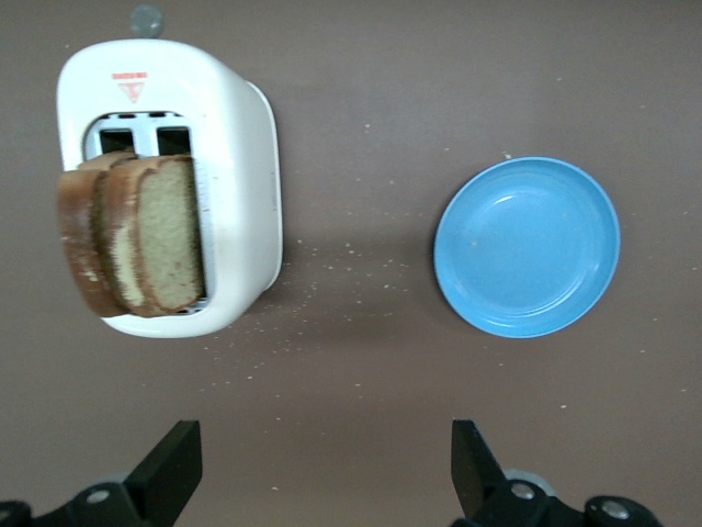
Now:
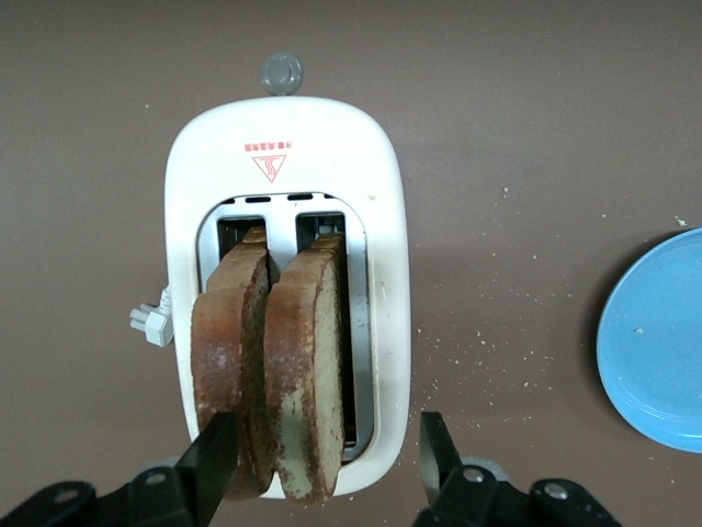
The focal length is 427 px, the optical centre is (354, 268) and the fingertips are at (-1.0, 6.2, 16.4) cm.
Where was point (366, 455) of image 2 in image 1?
[212, 303]
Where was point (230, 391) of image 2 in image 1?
[83, 229]
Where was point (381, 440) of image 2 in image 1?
[222, 293]
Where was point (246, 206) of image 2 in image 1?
[118, 121]
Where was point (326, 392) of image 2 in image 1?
[166, 247]
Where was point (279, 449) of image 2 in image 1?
[116, 267]
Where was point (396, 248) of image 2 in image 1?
[227, 154]
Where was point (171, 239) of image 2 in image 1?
[64, 146]
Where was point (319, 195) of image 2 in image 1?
[170, 114]
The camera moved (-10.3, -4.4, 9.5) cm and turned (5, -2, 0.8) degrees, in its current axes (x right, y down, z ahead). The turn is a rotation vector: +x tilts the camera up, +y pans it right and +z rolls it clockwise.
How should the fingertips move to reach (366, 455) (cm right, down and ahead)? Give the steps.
In image 1: (212, 303)
Lens distortion: small
Without the rotation = (212, 303) rotated by (-5, 2, -0.8) degrees = (228, 342)
Disparity in x = 228 - 366 = -138 px
Pixels from centre = 228 - 354 = -126 px
Depth = (focal length · move right - pixels from centre · move ahead) / disparity = (427 · (-10.3) - (-126) · 9.5) / (-138) = (-4398.1 - (-1197)) / (-138) = -3201.1 / (-138) = 23.2 cm
Right of the camera = (x - centre x) · depth / focal length = (366 - 354) · 23.2 / 427 = 0.7 cm
Down from the camera = (y - centre y) · depth / focal length = (455 - 268) · 23.2 / 427 = 10.2 cm
Offset = (right, down, depth) - fingertips = (0.7, 10.2, 23.2) - (-1.0, 6.2, 16.4) = (1.7, 4.0, 6.8) cm
Would closing now pinch that exact spot? no
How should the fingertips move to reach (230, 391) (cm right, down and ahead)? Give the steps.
In image 1: (83, 229)
Lens distortion: small
Without the rotation = (83, 229) rotated by (-5, 2, -0.8) degrees = (104, 270)
Disparity in x = 104 - 230 = -126 px
Pixels from centre = 104 - 354 = -250 px
Depth = (focal length · move right - pixels from centre · move ahead) / disparity = (427 · (-10.3) - (-250) · 9.5) / (-126) = (-4398.1 - (-2375)) / (-126) = -2023.1 / (-126) = 16.1 cm
Right of the camera = (x - centre x) · depth / focal length = (230 - 354) · 16.1 / 427 = -4.7 cm
Down from the camera = (y - centre y) · depth / focal length = (391 - 268) · 16.1 / 427 = 4.6 cm
Offset = (right, down, depth) - fingertips = (-4.7, 4.6, 16.1) - (-1.0, 6.2, 16.4) = (-3.7, -1.6, -0.3) cm
Would closing now pinch that exact spot? maybe
